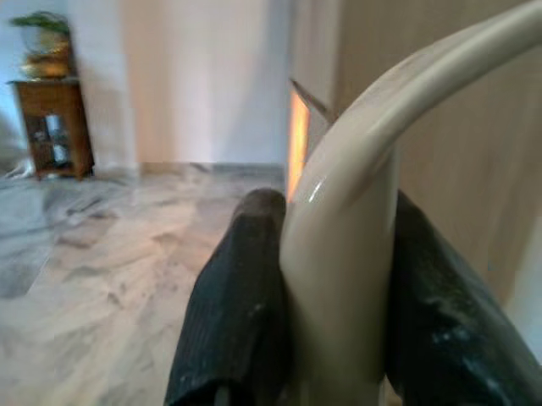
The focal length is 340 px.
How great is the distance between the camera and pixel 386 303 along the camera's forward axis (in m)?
0.062

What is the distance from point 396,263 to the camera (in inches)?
2.48

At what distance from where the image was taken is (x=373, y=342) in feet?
0.205

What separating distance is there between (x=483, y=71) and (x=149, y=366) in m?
1.057

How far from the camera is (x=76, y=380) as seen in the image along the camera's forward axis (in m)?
0.885

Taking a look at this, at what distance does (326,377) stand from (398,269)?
0.079 feet

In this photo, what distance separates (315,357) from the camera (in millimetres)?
62

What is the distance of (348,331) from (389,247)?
1.7cm

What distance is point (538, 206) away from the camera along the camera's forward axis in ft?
2.262

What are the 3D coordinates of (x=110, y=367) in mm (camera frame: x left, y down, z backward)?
(427, 461, -923)

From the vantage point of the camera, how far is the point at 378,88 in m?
0.063

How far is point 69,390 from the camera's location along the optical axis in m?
0.860

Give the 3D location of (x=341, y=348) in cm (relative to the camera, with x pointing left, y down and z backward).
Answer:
(-1.3, 2.7, -6.1)

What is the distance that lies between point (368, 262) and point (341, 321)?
0.012 meters

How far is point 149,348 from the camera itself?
986mm

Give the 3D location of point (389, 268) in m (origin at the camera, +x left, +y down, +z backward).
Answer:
(-0.022, 0.013, -0.062)

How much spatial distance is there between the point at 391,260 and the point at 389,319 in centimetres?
1.1
